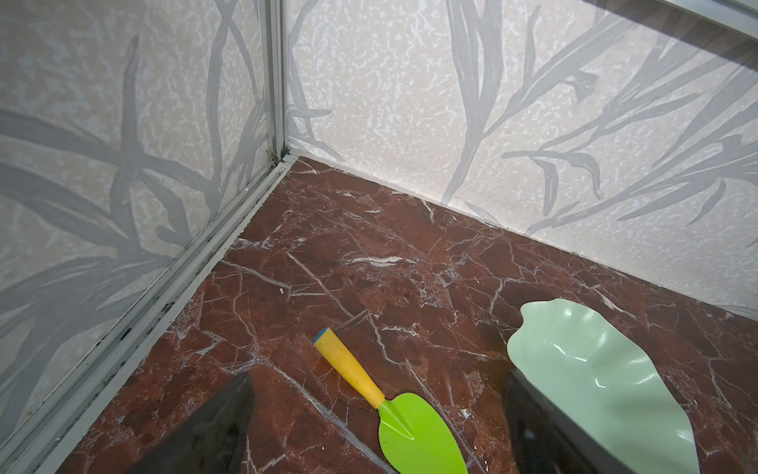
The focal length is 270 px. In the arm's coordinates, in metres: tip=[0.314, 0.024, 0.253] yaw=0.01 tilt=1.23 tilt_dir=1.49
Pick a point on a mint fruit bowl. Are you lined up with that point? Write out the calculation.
Mint fruit bowl: pixel (572, 354)
Spot straight below the gripper: (315, 465)
Offset right in the picture ≈ 0.365 m
Offset up in the picture ≈ 0.125 m
Picture right, in the arm's axes = (cos(yaw), sin(yaw)) = (cos(0.01), sin(0.01)) = (1.000, 0.010)
Picture up, in the arm's axes = (-sin(yaw), cos(yaw)) = (-0.010, 1.000)
Move = offset right × picture right + offset up × picture up = 0.365 × (1.000, 0.010) + 0.125 × (-0.010, 1.000) = (0.364, 0.129) m
Target = tip + move = (0.314, 0.024) + (0.364, 0.129) = (0.678, 0.153) m
Length of the move = √(0.364² + 0.129²) = 0.386 m
Lined up (within 0.02 m)? 0.386 ≥ 0.02, so no
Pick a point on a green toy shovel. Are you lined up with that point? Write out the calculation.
Green toy shovel: pixel (419, 446)
Spot straight below the gripper: (315, 465)
Offset right in the picture ≈ 0.111 m
Offset up in the picture ≈ 0.016 m
Picture right, in the arm's axes = (cos(yaw), sin(yaw)) = (cos(0.01), sin(0.01)) = (1.000, 0.010)
Picture up, in the arm's axes = (-sin(yaw), cos(yaw)) = (-0.010, 1.000)
Move = offset right × picture right + offset up × picture up = 0.111 × (1.000, 0.010) + 0.016 × (-0.010, 1.000) = (0.111, 0.017) m
Target = tip + move = (0.314, 0.024) + (0.111, 0.017) = (0.425, 0.041) m
Length of the move = √(0.111² + 0.017²) = 0.112 m
Lined up (within 0.02 m)? 0.112 ≥ 0.02, so no
